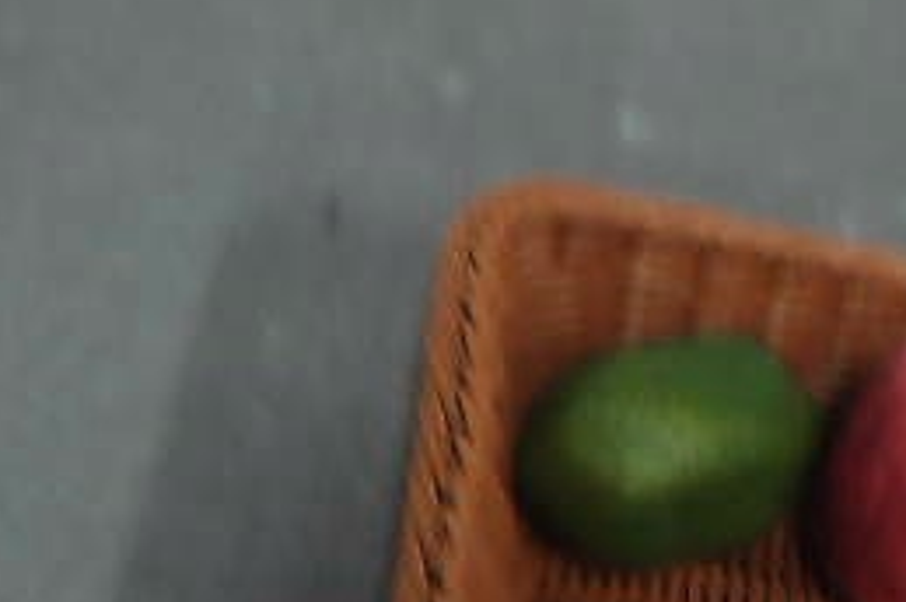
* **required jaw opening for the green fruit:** 5.1 centimetres
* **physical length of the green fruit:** 7.5 centimetres
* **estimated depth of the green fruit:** 36.3 centimetres
